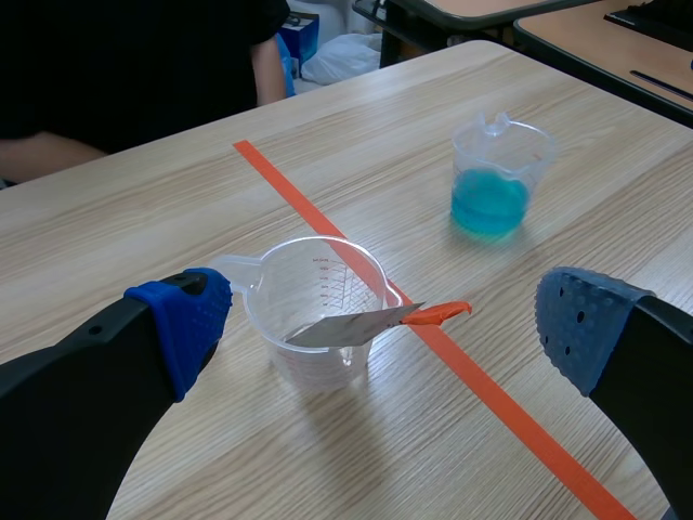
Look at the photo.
Operator: is pixel column 317, row 38 closer than 5 m to the camera
Robot: yes
Operator: Which of the two, pixel column 354, row 257 or pixel column 269, row 236, is further from the camera?
Robot: pixel column 269, row 236
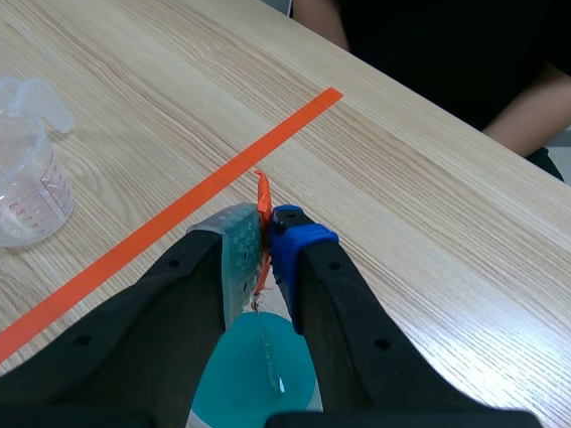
Operator: is the empty cup at column 16, row 173 closer than 0.2 m to the camera
Robot: no
Operator: Which of the two, the blue liquid at column 253, row 374 or pixel column 98, row 21, is further from the camera?
Robot: pixel column 98, row 21
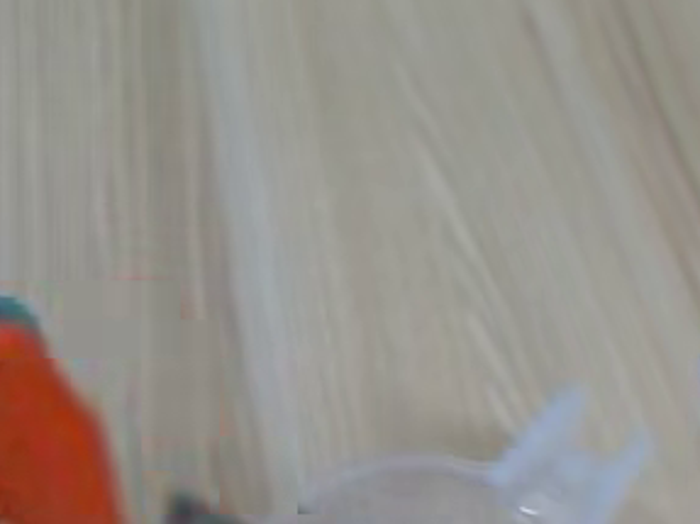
Operator: is pixel column 684, row 54 closer than 0.55 m to the camera
Robot: yes
